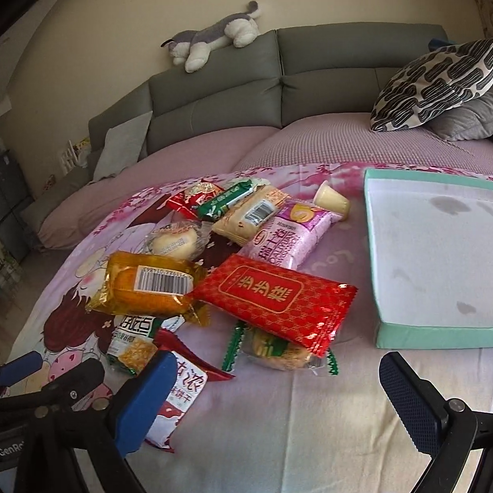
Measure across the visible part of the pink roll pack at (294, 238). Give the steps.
Real size ~ 4.9 cm
Edges: (271, 218), (310, 252)
Size in pixels = sqrt((310 - 271)**2 + (252 - 218)**2) = 52 px
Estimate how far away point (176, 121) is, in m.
0.96
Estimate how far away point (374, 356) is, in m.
0.15
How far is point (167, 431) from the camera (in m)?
0.13
